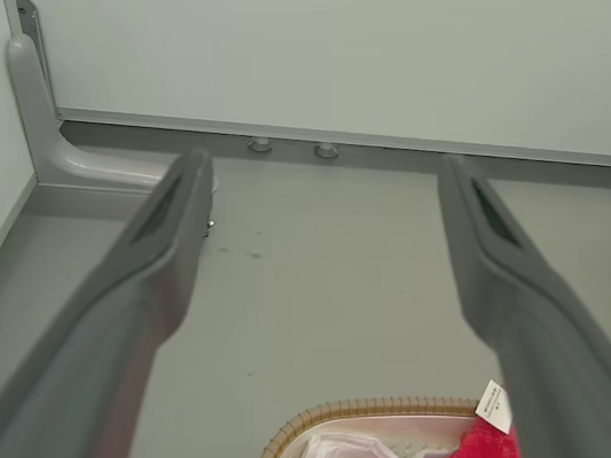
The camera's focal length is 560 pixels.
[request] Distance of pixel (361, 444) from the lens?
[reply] Around 45.0 centimetres
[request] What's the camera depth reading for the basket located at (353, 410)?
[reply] Around 43.2 centimetres
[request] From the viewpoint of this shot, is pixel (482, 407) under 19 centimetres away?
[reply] Nope
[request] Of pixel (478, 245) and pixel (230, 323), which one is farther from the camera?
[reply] Pixel (230, 323)
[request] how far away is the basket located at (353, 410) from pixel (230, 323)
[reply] Around 24.8 centimetres
